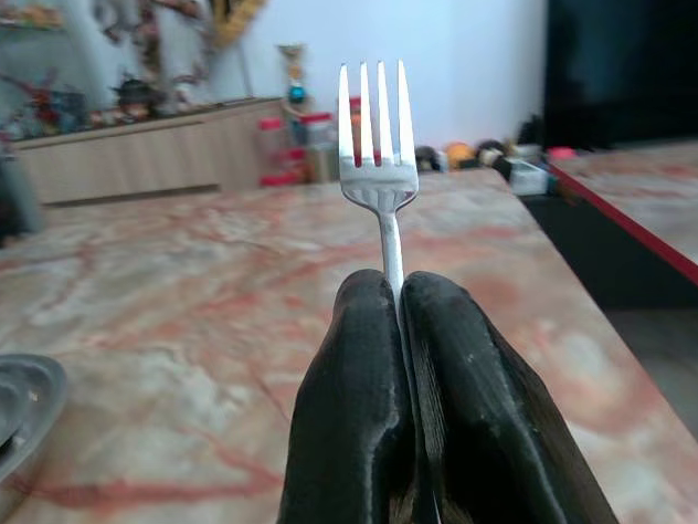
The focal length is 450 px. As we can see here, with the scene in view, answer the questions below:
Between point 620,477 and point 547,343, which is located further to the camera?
point 547,343

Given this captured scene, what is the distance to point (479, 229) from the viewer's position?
52.3 centimetres

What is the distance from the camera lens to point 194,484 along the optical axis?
9.11 inches

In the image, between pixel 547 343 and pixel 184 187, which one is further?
pixel 184 187

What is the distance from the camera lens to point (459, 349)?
6.6cm

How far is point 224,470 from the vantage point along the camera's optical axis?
23.7 centimetres

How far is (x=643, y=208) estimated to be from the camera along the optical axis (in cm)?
51.7

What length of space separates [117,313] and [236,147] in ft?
2.475

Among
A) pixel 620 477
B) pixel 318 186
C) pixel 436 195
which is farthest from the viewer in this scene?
pixel 318 186

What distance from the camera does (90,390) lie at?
32.0 centimetres

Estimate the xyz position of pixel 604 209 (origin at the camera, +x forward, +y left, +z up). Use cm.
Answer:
(55.9, -32.1, 6.6)

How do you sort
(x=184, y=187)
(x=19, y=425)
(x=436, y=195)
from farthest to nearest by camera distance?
1. (x=184, y=187)
2. (x=436, y=195)
3. (x=19, y=425)

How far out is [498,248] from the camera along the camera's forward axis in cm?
46.3

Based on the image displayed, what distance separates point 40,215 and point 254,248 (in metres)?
0.563

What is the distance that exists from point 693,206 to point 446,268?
30.7 cm

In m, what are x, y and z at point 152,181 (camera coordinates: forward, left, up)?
(1.057, 0.463, 0.189)

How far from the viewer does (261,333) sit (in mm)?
365

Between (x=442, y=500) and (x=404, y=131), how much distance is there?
104 mm

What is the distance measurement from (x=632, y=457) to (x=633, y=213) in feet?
1.242

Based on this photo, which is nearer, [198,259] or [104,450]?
[104,450]

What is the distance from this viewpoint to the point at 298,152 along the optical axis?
1.283 m

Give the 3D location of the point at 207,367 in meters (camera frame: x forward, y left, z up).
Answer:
(0.329, 0.104, -0.077)

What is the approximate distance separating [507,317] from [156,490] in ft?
0.838
